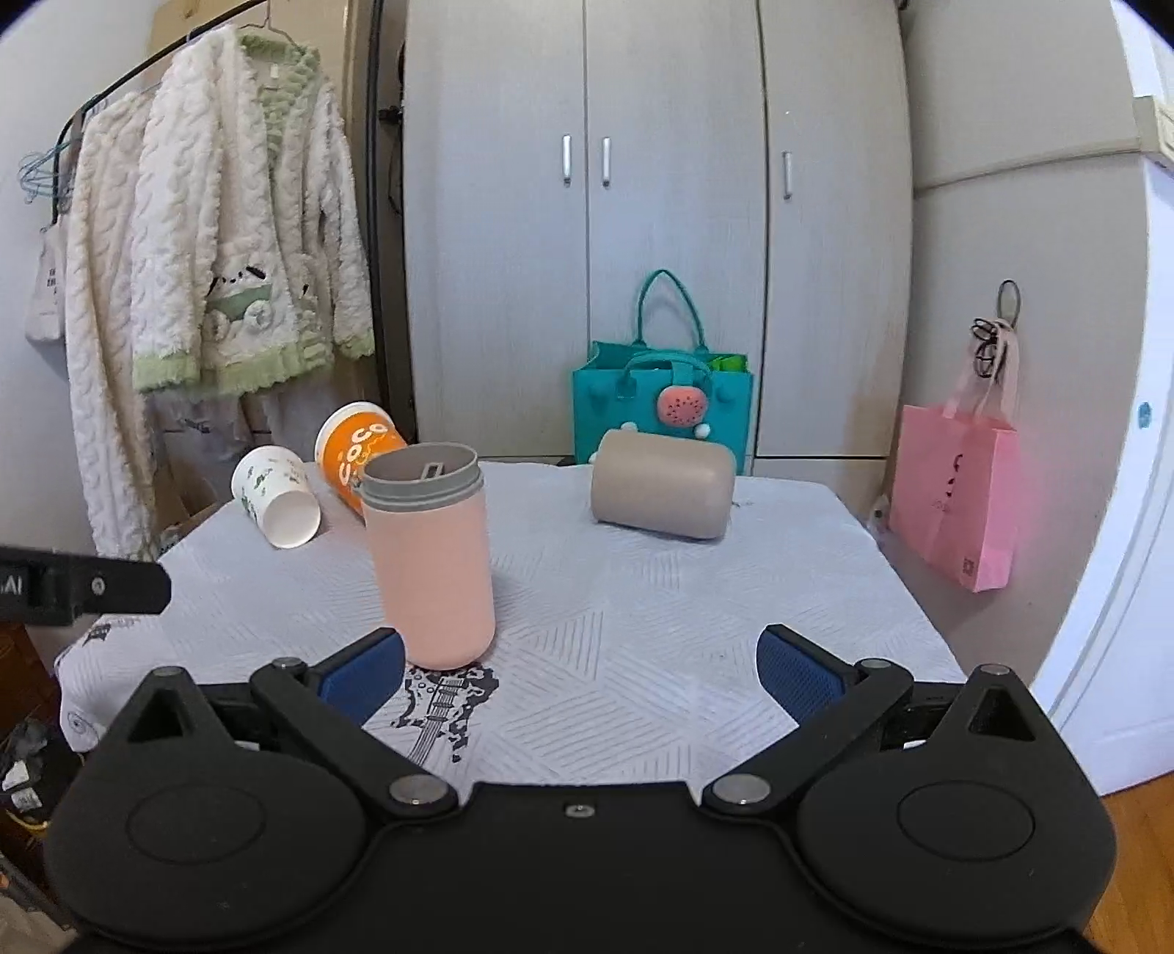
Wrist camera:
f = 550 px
Q: Which side edge of the image is the pink bag at (955,488) not close to, left or right?
A: left
Q: Adding atmospheric haze in post, where far objects fade toward gray, which of the pink cup at (422,494) or the white printed cup at (271,481) would fade more toward gray?
A: the white printed cup
Q: If someone blew on the grey lid from the side facing the middle of the photo, which way would it drift in the image, right or left?
A: left
